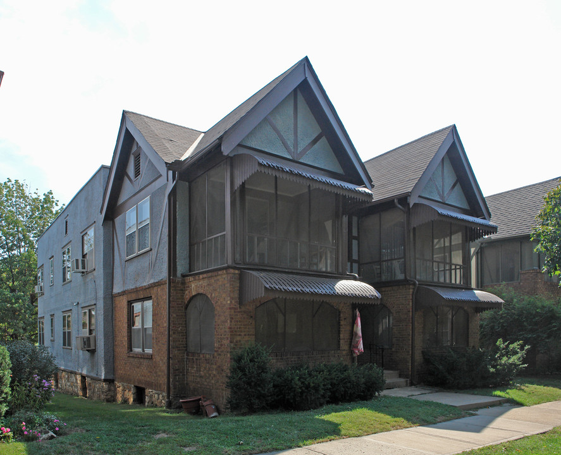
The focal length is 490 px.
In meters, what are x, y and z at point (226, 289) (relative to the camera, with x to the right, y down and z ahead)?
(-1.23, 1.41, 11.31)

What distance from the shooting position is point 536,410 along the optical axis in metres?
11.4

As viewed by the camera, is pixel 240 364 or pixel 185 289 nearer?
pixel 240 364

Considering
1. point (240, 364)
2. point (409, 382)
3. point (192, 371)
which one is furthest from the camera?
point (409, 382)

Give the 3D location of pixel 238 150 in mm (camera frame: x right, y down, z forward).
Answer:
(-1029, -1895, 12203)

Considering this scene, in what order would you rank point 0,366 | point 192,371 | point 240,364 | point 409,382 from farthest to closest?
point 409,382
point 192,371
point 240,364
point 0,366

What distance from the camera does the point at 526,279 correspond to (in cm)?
2062

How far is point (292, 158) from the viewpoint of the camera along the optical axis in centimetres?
1331

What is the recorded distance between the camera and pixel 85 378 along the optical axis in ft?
62.4

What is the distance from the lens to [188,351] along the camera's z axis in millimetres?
12898

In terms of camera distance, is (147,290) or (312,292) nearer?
(312,292)

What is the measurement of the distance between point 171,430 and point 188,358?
4.35 m

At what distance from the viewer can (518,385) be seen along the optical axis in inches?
589

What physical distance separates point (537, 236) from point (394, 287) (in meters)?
4.49

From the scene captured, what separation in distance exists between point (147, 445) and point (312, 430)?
2712 millimetres

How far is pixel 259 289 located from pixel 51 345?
1767 cm

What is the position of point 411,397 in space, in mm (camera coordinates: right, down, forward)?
(3379, 4383, 12773)

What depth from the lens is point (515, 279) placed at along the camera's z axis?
21.6m

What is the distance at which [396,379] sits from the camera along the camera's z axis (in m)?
15.0

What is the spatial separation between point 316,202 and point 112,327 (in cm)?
854

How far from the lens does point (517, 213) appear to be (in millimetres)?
23125

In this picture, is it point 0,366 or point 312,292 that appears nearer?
point 0,366

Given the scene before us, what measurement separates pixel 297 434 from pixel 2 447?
4.45 metres
